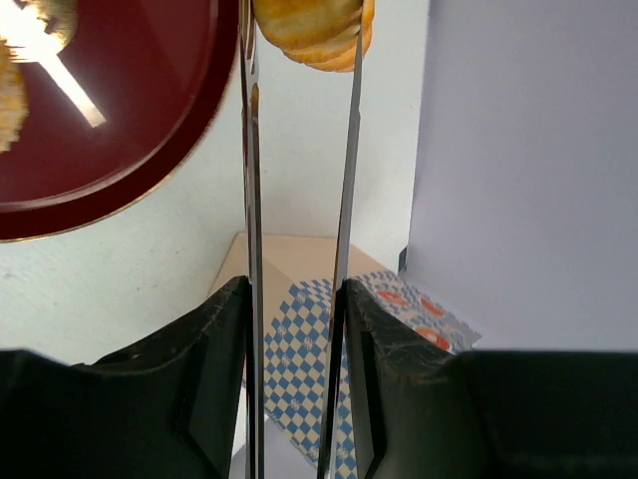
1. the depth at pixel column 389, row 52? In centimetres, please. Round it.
51 centimetres
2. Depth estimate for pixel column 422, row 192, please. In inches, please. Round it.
32 inches
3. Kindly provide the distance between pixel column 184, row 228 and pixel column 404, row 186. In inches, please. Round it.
20 inches
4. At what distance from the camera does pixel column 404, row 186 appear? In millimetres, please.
782 millimetres
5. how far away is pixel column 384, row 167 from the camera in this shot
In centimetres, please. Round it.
67 centimetres
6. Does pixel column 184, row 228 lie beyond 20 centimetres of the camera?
yep
